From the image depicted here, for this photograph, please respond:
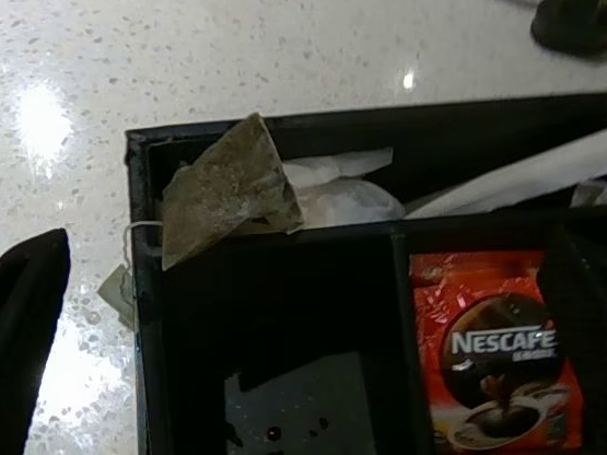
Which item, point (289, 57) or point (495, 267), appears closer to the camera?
point (495, 267)

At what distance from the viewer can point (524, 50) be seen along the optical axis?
14.39 inches

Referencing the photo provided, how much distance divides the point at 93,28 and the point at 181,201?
7.06 inches

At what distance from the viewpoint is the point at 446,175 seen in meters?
0.250

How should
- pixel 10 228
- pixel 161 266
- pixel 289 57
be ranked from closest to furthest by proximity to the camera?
pixel 161 266 → pixel 10 228 → pixel 289 57

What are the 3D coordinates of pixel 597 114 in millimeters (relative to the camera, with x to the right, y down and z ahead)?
(97, -37, 242)

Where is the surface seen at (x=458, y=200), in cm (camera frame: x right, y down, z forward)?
(5.3, -0.8, 24.7)

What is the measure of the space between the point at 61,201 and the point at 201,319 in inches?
4.57

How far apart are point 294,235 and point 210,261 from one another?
2.7cm

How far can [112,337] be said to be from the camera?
27.9 cm

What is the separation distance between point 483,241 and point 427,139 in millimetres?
39

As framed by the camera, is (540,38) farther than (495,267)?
Yes

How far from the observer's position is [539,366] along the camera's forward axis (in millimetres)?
247

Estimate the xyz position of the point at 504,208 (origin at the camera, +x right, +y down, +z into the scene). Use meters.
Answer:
(0.069, -0.006, 0.248)

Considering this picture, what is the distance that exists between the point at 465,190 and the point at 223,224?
0.297 ft

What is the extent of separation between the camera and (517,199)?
9.72 inches

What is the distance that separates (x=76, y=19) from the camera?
347 mm

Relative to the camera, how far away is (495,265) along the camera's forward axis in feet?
0.802

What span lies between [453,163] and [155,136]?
0.332ft

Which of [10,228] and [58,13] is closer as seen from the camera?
[10,228]

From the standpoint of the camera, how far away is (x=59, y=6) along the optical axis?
35.0cm

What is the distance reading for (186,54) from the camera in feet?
1.125

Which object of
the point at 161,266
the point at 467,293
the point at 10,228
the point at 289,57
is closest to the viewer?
the point at 161,266
